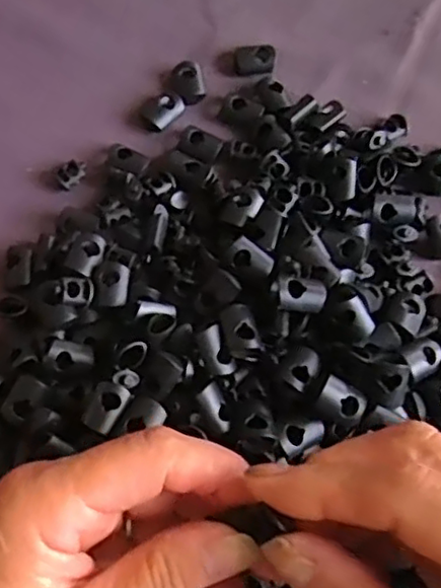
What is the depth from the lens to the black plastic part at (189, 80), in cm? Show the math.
Edge pixels: (187, 60), (187, 105)
True size across the line of sight ≈ 2.3 cm
Size in the image = 105 − 60 = 45 px
Focal length ≈ 640 px
Distance from the camera = focal length × true size / size in the image = 640 × 2.3 / 45 = 32.7 cm
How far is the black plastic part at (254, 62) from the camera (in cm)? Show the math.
Edge pixels: (231, 62), (276, 58)
True size across the line of sight ≈ 2.3 cm
Size in the image = √((276 − 231)² + (62 − 58)²) = 45 px
Distance from the camera = focal length × true size / size in the image = 640 × 2.3 / 45 = 32.7 cm
